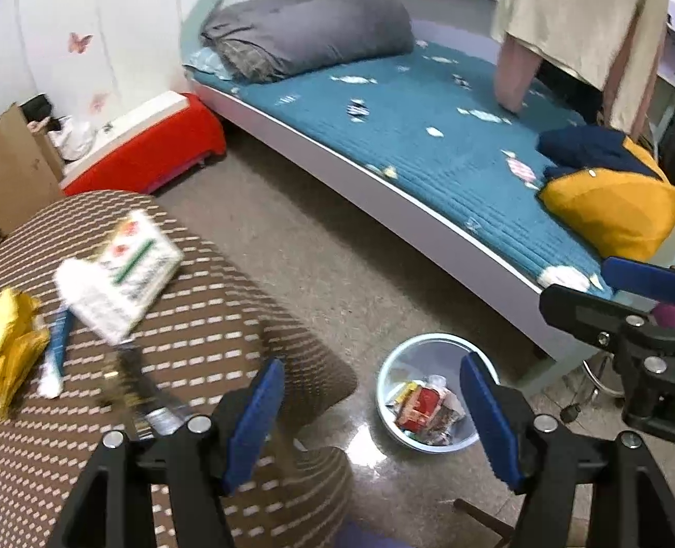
Q1. Depth to the red bench at <150, 150>, please.
A. 67.0 cm
B. 114.8 cm
A1. B.

Q2. The yellow pillow at <612, 212> is it farther from camera than the surface at <160, 132>?
A. Yes
B. No
A2. B.

Q3. distance from camera to the brown dotted tablecloth at <212, 326>?
A. 17.4 cm
B. 25.4 cm
A3. A.

Q4. Is distance camera to the blue cover at <420, 140> smaller than 95 cm?
A. Yes
B. No
A4. A.

Q5. Farther one, the white carton at <119, 285> or the surface at <595, 61>?
A. the surface at <595, 61>
B. the white carton at <119, 285>
A5. A.

Q6. Which is nearer to the camera, would you say: the surface at <555, 452> or the surface at <410, 52>?
A. the surface at <410, 52>
B. the surface at <555, 452>
A6. B.

Q7. When you look at this photo, can you tell me which of the two, the surface at <269, 106> or the surface at <182, 158>, is positioned farther away from the camera that took it?
A. the surface at <269, 106>
B. the surface at <182, 158>
A7. B.

Q8. From this vantage point, how far off is the surface at <322, 242>?
A. 38.3 cm
B. 191.9 cm
C. 112.1 cm
D. 65.6 cm
A8. C.

